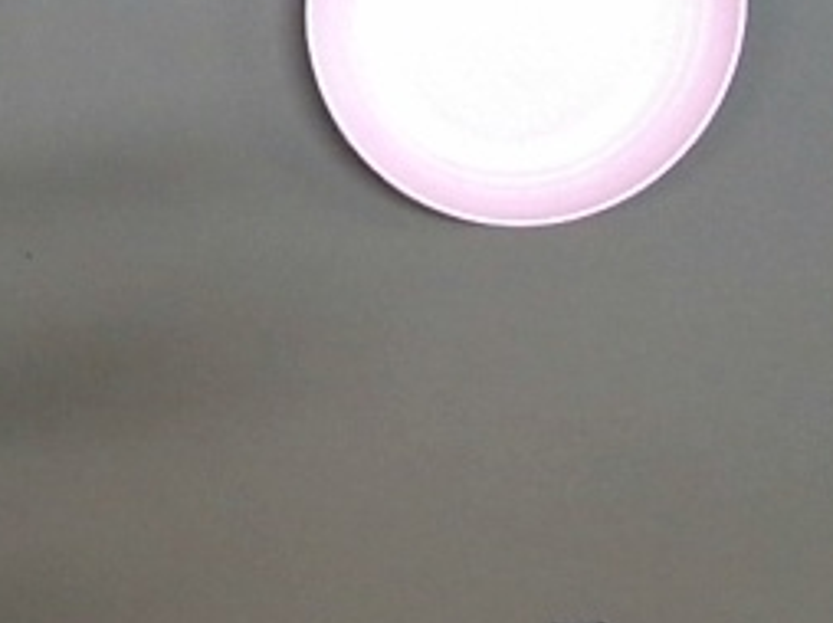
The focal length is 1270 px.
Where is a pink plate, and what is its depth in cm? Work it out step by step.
Location: (523, 4)
Edge pixels: (303, 6), (746, 6)
Apparent span = 746 - 303 = 443 px
Real span: about 19.8 cm
Distance = focal length * real span / apparent span = 1270 * 19.8 / 443 = 56.8 cm
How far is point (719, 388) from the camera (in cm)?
61.5
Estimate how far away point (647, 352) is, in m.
0.613
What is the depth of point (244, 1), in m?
0.589
